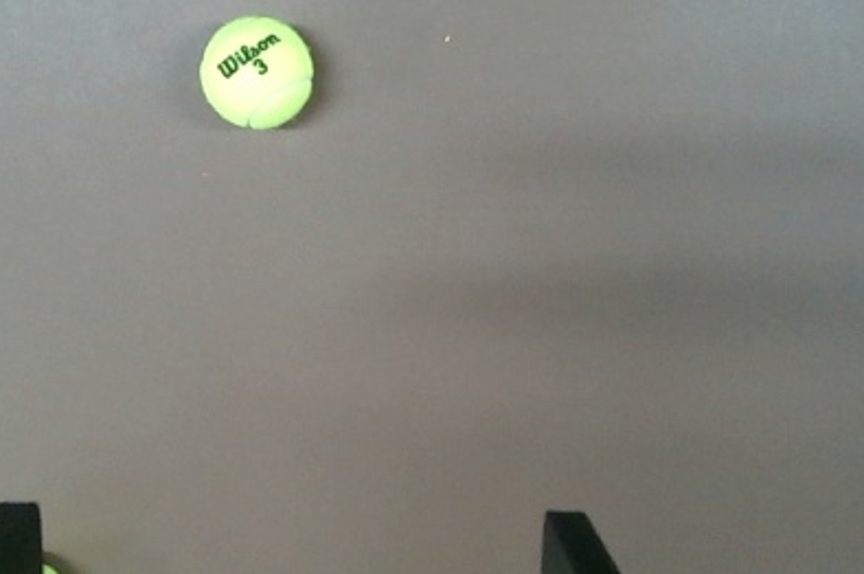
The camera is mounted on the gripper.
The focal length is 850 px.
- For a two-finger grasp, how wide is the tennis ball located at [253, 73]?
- roughly 70 millimetres
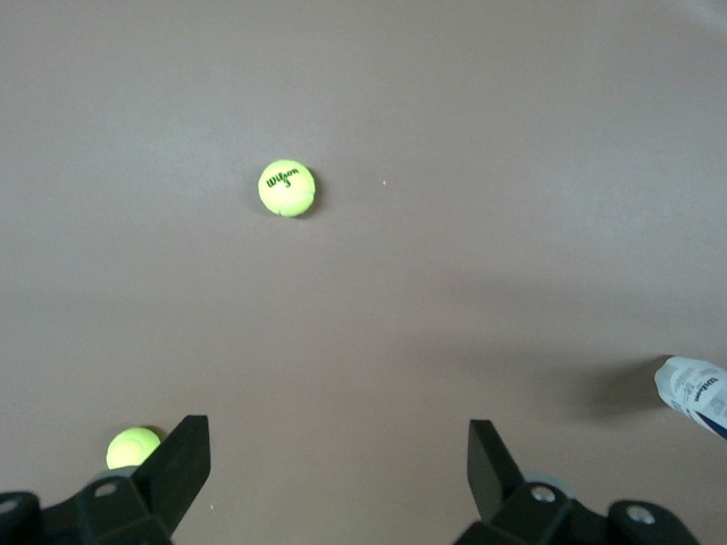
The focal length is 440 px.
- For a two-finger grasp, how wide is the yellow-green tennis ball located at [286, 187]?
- roughly 69 millimetres
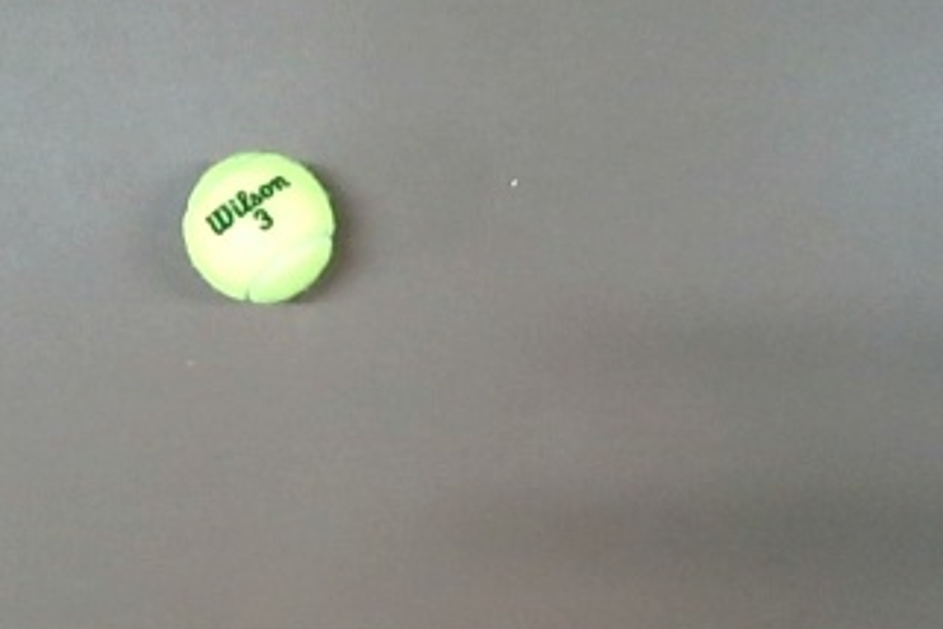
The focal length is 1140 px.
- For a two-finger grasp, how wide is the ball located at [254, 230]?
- roughly 68 millimetres
